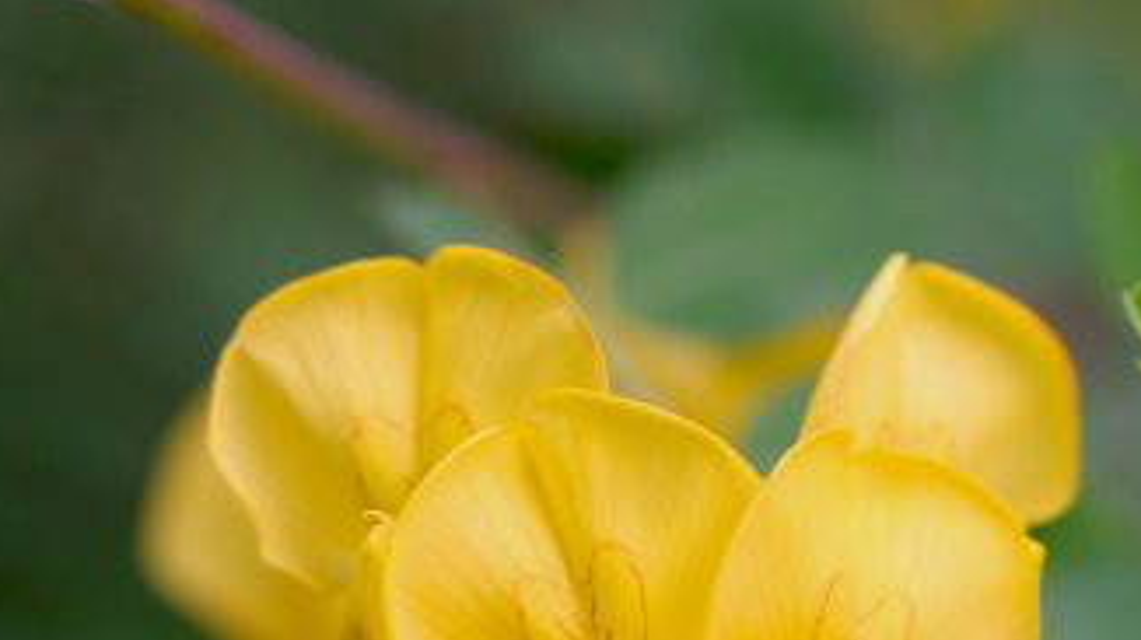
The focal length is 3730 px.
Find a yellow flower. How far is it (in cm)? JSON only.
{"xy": [568, 592], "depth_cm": 17.1}
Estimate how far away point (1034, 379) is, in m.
0.183
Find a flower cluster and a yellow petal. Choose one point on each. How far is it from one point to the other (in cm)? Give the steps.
Flower cluster: pixel (628, 536), depth ≈ 16.9 cm
Yellow petal: pixel (379, 389), depth ≈ 17.6 cm
Gap across the image ≈ 1.4 cm
Depth gap = 17.6 - 16.9 = 0.7 cm
Total distance = √(gap across the image² + depth gap²) = √(1.4² + 0.7²) = 1.6 cm
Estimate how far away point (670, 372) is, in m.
0.245
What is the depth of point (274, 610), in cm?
22.8
